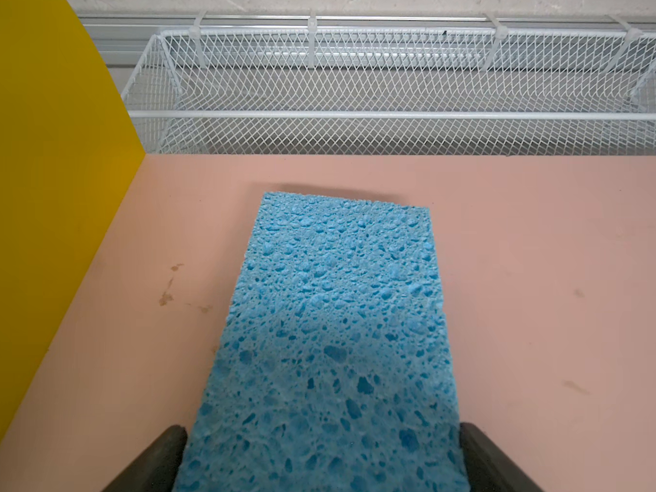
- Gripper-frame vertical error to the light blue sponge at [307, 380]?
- up: 2.0cm
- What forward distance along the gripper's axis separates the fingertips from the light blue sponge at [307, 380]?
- around 0.5cm
